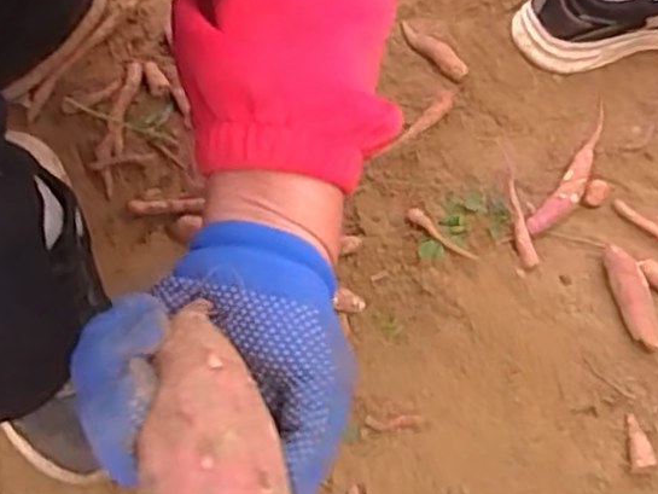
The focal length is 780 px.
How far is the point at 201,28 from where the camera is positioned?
1.205ft

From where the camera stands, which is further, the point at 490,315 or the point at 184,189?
the point at 184,189

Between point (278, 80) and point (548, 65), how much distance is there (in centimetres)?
41.2

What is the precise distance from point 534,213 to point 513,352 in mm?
116

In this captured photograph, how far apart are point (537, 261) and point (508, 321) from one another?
0.168 feet

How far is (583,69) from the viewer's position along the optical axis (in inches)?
26.53

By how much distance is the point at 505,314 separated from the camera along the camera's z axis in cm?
55.6

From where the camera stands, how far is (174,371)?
287mm

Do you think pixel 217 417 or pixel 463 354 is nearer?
pixel 217 417

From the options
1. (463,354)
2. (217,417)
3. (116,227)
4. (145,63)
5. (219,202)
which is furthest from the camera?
(145,63)

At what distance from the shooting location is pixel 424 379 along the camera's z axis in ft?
1.759

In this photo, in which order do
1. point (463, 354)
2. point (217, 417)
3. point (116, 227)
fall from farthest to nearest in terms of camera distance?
1. point (116, 227)
2. point (463, 354)
3. point (217, 417)

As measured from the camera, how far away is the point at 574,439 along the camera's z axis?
1.695 ft

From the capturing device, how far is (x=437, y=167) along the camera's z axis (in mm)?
624

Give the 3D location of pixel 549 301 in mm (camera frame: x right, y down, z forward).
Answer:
(163, 40, 566)

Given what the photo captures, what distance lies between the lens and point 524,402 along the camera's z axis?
525 millimetres

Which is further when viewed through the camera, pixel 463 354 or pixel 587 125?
pixel 587 125

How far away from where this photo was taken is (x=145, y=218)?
0.634m

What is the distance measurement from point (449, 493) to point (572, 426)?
0.099m

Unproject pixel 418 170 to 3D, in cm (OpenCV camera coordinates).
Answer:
(7.2, -6.1, 62.8)

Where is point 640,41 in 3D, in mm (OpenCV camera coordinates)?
(275, -182, 673)

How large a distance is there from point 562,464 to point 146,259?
34.4 centimetres

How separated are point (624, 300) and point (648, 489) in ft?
0.437
